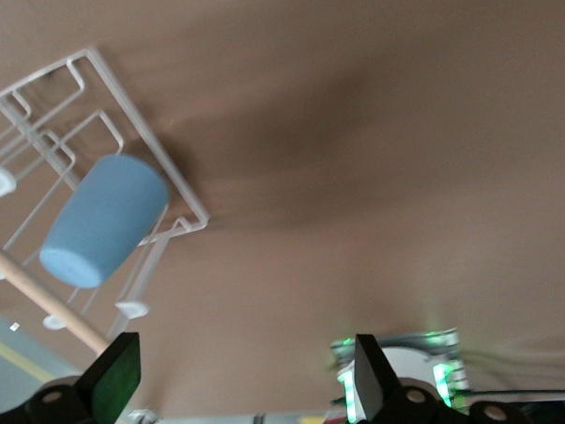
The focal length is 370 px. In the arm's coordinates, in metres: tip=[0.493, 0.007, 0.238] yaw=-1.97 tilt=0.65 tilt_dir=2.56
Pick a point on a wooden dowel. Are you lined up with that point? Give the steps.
Wooden dowel: pixel (36, 293)
Going straight down, the gripper lands at: (294, 99)
Gap right in the picture ≈ -0.195 m
Gap up in the picture ≈ -0.095 m
Picture right, in the arm's axes = (cos(yaw), sin(yaw)) = (cos(-1.97), sin(-1.97)) = (-0.389, -0.921)
Picture up, in the arm's axes = (-sin(yaw), cos(yaw)) = (0.921, -0.389)
Move = gap right × picture right + gap up × picture up = -0.195 × (-0.389, -0.921) + (-0.095) × (0.921, -0.389) = (-0.012, 0.217) m
New position = tip + move = (0.493, 0.007) + (-0.012, 0.217) = (0.481, 0.224) m
Distance to move = √((-0.012)² + 0.217²) = 0.217 m
Lined up (within 0.02 m)? 0.217 ≥ 0.02, so no
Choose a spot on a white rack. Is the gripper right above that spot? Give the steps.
White rack: pixel (148, 142)
Going straight down, the gripper lands at: (294, 99)
Gap right in the picture ≈ -0.156 m
Gap up in the picture ≈ -0.056 m
Picture right, in the arm's axes = (cos(yaw), sin(yaw)) = (cos(-1.97), sin(-1.97)) = (-0.389, -0.921)
Picture up, in the arm's axes = (-sin(yaw), cos(yaw)) = (0.921, -0.389)
Move = gap right × picture right + gap up × picture up = -0.156 × (-0.389, -0.921) + (-0.056) × (0.921, -0.389) = (0.009, 0.165) m
New position = tip + move = (0.493, 0.007) + (0.009, 0.165) = (0.502, 0.172) m
Distance to move = √(0.009² + 0.165²) = 0.165 m
Lined up (within 0.02 m)? 0.165 ≥ 0.02, so no
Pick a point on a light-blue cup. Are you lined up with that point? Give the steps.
Light-blue cup: pixel (106, 220)
Going straight down, the gripper lands at: (294, 99)
Gap right in the picture ≈ -0.144 m
Gap up in the picture ≈ -0.054 m
Picture right, in the arm's axes = (cos(yaw), sin(yaw)) = (cos(-1.97), sin(-1.97)) = (-0.389, -0.921)
Picture up, in the arm's axes = (-sin(yaw), cos(yaw)) = (0.921, -0.389)
Move = gap right × picture right + gap up × picture up = -0.144 × (-0.389, -0.921) + (-0.054) × (0.921, -0.389) = (0.006, 0.154) m
New position = tip + move = (0.493, 0.007) + (0.006, 0.154) = (0.499, 0.161) m
Distance to move = √(0.006² + 0.154²) = 0.154 m
Lined up (within 0.02 m)? 0.154 ≥ 0.02, so no
